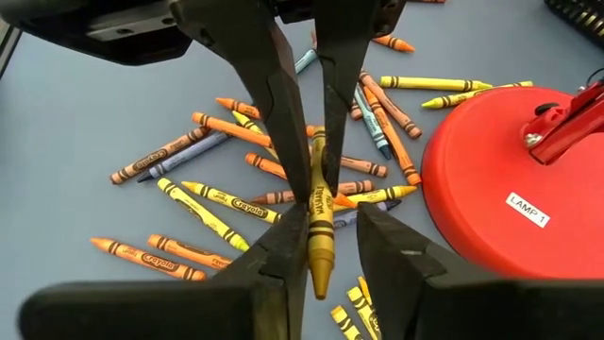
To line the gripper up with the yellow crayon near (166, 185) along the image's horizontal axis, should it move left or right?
left
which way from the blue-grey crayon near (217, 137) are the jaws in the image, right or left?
right
